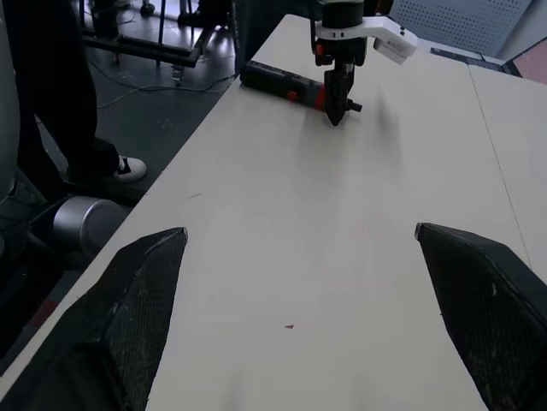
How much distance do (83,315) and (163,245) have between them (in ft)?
0.086

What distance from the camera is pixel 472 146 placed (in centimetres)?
46.1

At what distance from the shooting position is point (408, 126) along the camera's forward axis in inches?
18.31

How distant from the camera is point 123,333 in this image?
0.062 m

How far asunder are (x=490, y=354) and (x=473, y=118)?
1.806 ft

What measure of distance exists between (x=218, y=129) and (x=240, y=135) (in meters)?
0.027

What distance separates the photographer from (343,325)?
249 mm

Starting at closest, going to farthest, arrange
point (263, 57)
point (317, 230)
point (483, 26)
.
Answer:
point (317, 230)
point (263, 57)
point (483, 26)

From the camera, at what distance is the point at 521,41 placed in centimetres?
121.3

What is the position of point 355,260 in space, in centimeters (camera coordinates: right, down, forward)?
(7.3, 4.5, 29.1)

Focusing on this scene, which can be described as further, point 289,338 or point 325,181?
point 325,181

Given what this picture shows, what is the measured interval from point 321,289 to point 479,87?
55.5cm

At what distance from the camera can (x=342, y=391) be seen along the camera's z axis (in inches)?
8.61

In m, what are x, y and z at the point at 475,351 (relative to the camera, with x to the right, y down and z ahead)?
(0.045, 0.031, 0.073)

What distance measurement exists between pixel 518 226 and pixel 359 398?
0.910ft

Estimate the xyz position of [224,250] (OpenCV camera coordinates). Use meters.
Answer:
(-0.038, 0.035, 0.278)

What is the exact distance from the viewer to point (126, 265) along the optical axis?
0.071 m

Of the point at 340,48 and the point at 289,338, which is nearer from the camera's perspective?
the point at 289,338

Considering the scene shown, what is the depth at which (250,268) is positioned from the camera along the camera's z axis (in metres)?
0.271

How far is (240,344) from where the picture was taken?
228 mm

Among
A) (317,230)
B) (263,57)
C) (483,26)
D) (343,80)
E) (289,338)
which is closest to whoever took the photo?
(289,338)
